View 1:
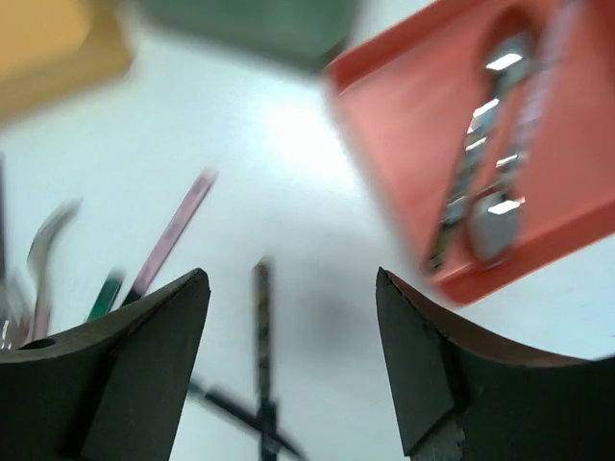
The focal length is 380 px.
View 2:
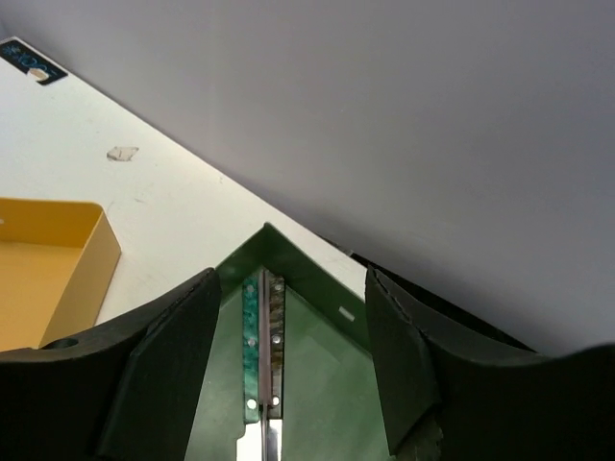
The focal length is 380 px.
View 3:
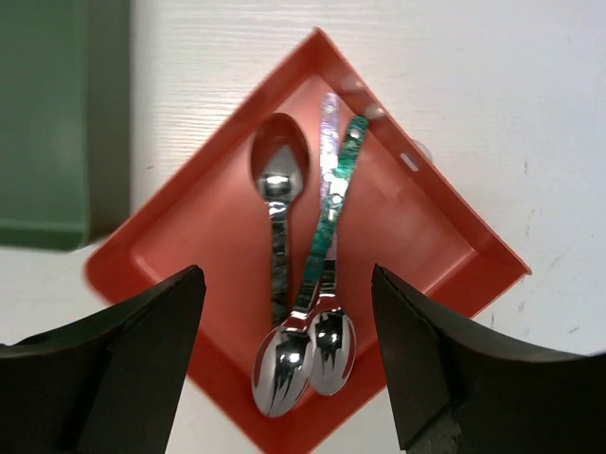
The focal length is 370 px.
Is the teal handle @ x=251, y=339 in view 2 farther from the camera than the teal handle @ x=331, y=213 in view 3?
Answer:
Yep
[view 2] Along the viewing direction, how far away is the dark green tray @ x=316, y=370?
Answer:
30.0 cm
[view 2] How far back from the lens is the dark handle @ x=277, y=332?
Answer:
30.5 cm
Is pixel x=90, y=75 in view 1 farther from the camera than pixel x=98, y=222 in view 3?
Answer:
Yep
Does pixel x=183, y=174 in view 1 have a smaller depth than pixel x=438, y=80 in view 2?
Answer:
Nope
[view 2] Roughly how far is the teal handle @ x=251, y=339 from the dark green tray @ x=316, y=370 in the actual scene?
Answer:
5.8 cm
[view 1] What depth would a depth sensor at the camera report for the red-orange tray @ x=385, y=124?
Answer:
29.2 cm
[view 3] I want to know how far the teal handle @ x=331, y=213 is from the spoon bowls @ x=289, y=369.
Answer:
10.5 cm
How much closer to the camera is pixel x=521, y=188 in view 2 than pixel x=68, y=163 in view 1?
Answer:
7.6 cm
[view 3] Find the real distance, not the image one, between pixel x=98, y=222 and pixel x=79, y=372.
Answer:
18.5 cm
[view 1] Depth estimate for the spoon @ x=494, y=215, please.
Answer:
27.8 cm
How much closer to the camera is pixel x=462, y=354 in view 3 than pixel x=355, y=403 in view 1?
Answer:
25.6 cm
